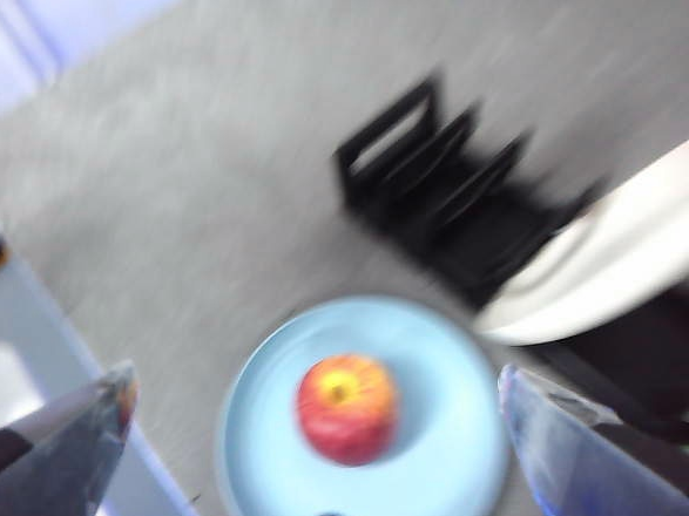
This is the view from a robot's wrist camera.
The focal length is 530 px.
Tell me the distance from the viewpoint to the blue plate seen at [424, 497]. 0.362 meters
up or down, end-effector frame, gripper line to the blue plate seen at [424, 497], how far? 0.198 meters down
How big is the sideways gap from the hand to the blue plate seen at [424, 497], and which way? 0.070 meters right
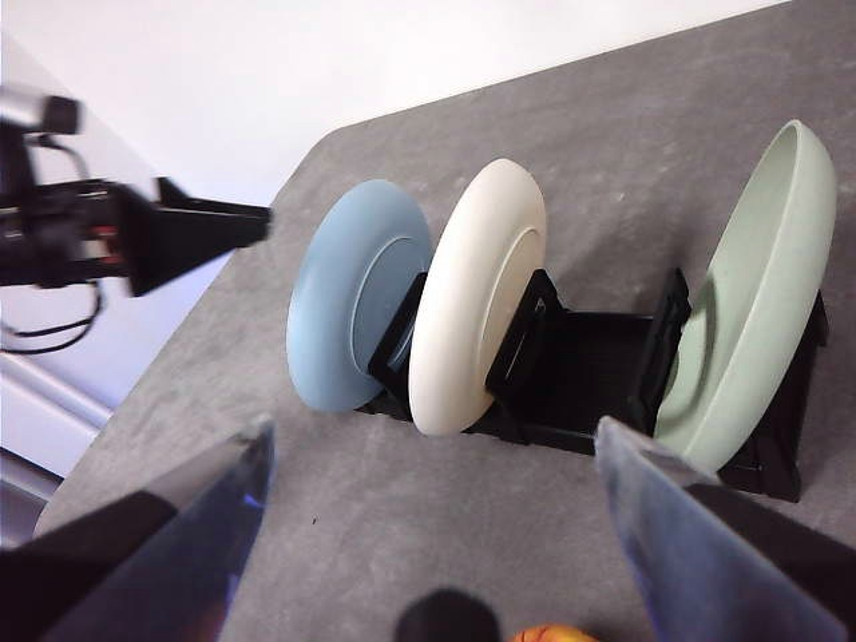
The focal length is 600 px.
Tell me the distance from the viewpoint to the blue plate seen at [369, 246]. 0.452 meters
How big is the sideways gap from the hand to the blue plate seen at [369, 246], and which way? 0.051 meters left
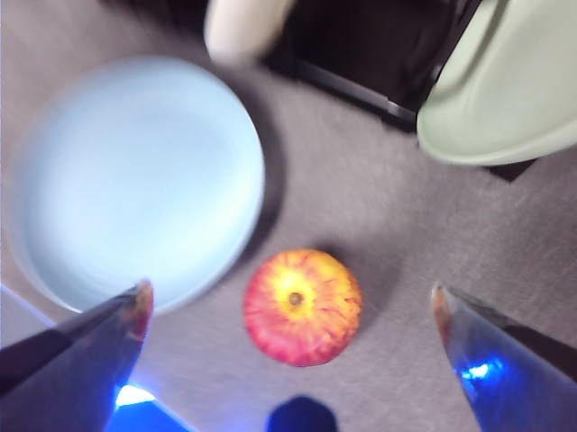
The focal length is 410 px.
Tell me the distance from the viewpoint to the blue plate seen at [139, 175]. 0.331 meters
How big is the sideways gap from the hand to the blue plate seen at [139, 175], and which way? 0.126 meters left
